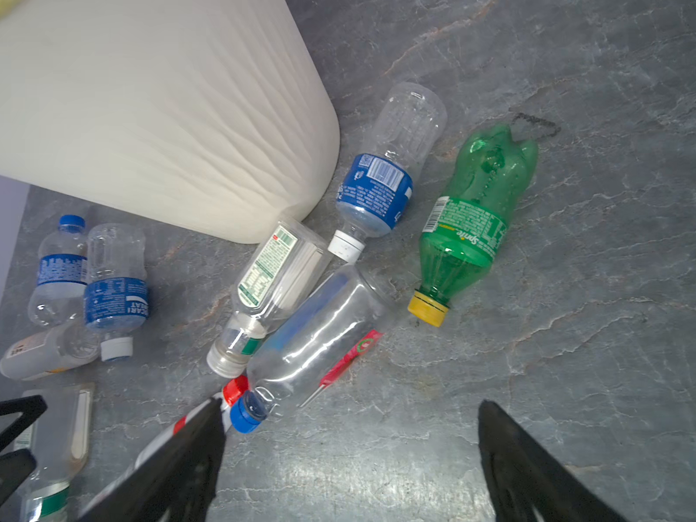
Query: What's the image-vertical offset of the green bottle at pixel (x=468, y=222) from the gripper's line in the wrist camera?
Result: up 0.6 cm
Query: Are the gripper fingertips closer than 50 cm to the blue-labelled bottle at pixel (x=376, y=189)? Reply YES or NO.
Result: YES
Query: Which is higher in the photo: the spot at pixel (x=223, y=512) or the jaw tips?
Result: the jaw tips
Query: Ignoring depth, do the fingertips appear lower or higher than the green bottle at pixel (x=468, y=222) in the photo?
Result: lower
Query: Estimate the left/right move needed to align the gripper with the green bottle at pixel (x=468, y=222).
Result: right 9.2 cm
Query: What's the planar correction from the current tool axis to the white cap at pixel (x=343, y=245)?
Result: left 0.3 cm, down 3.0 cm
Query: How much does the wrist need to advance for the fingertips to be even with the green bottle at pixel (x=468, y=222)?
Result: 14.5 cm
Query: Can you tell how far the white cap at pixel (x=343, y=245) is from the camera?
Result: 27.1 cm
